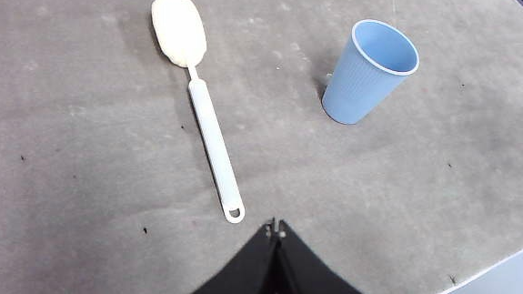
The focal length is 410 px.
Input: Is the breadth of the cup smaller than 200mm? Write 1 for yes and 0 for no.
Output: 1
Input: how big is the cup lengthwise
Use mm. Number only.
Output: 117
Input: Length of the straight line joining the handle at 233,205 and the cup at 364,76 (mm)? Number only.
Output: 185
